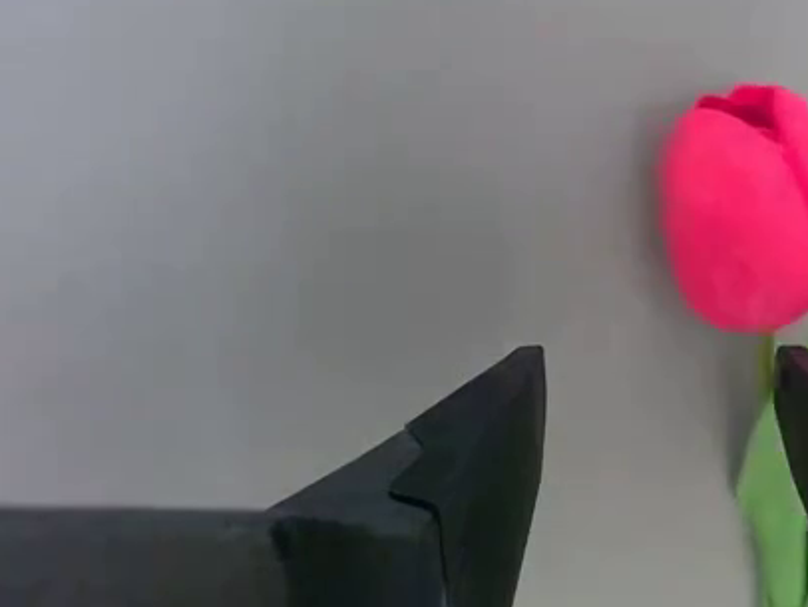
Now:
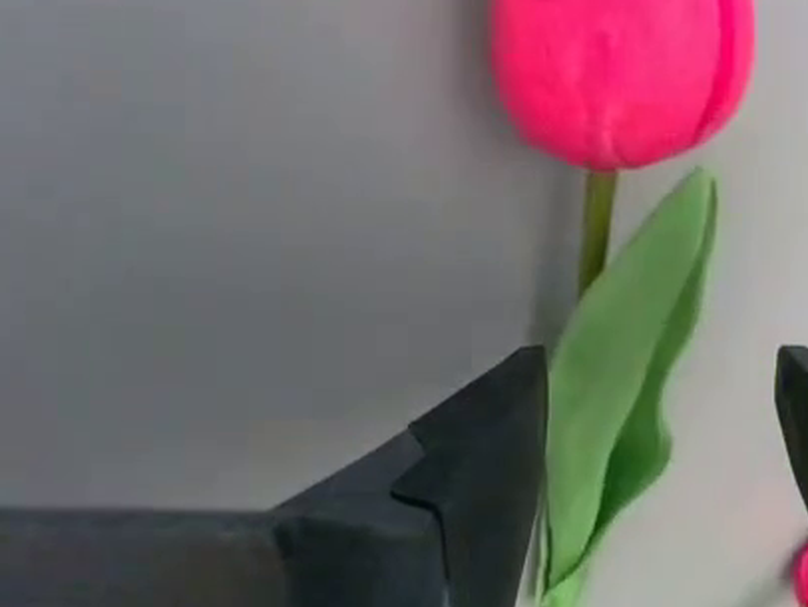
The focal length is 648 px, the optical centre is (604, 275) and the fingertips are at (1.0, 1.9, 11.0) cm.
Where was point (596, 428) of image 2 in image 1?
[787, 515]
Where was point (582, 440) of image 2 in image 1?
[779, 524]
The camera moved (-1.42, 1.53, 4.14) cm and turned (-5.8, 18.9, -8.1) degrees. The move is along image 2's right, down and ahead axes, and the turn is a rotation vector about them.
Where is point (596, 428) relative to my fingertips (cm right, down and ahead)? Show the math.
Match in image 1: (787, 515)
Lens distortion: small
With the camera's turn undone = (787, 515) rotated by (5.8, -18.9, 8.1) degrees = (538, 444)
Disparity in x = 538 - 596 = -58 px
Pixels from centre = 538 - 604 = -66 px
Depth = (focal length × move right - pixels from centre × move ahead) / disparity = (648 × (-1.42) - (-66) × 4.14) / (-58) = (-920.16 - (-273.24)) / (-58) = -646.92 / (-58) = 11.2 cm
Right of the camera = (x - centre x) × depth / focal length = (596 - 604) × 11.2 / 648 = -0.1 cm
Down from the camera = (y - centre y) × depth / focal length = (428 - 275) × 11.2 / 648 = 2.6 cm
Offset = (right, down, depth) - fingertips = (-0.1, 2.6, 11.2) - (1.0, 1.9, 11.0) = (-1.1, 0.7, 0.2) cm
Between the fingers? yes
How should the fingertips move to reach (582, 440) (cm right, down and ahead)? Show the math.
Match in image 1: (779, 524)
Lens distortion: small
With the camera's turn undone = (779, 524) rotated by (5.8, -18.9, 8.1) degrees = (530, 452)
Disparity in x = 530 - 582 = -52 px
Pixels from centre = 530 - 604 = -74 px
Depth = (focal length × move right - pixels from centre × move ahead) / disparity = (648 × (-1.42) - (-74) × 4.14) / (-52) = (-920.16 - (-306.36)) / (-52) = -613.8 / (-52) = 11.8 cm
Right of the camera = (x - centre x) × depth / focal length = (582 - 604) × 11.8 / 648 = -0.4 cm
Down from the camera = (y - centre y) × depth / focal length = (440 - 275) × 11.8 / 648 = 3.0 cm
Offset = (right, down, depth) - fingertips = (-0.4, 3.0, 11.8) - (1.0, 1.9, 11.0) = (-1.4, 1.1, 0.8) cm
Between the fingers? maybe
